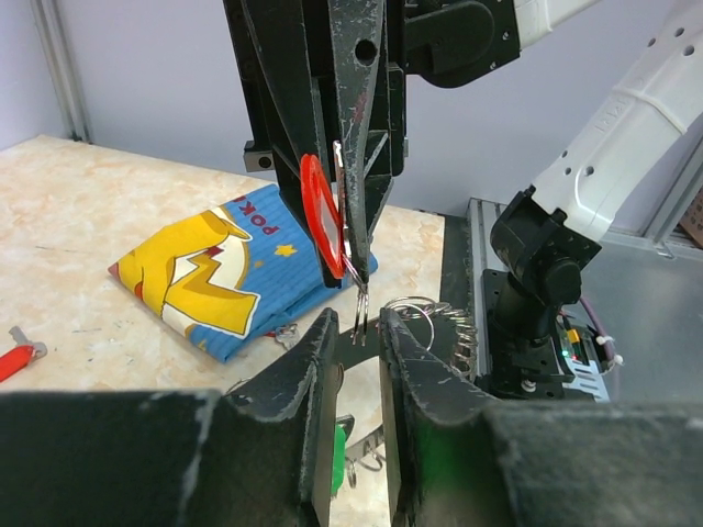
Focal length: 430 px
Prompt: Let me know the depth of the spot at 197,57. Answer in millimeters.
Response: Around 684 mm.

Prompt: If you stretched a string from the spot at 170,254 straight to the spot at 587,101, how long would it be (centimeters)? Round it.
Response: Around 60 cm.

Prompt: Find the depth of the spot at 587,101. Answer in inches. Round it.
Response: Around 24 in.

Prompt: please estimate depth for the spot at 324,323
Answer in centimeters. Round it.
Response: Around 13 cm.

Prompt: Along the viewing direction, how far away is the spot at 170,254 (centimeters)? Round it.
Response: Around 46 cm.

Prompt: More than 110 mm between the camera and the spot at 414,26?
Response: Yes.

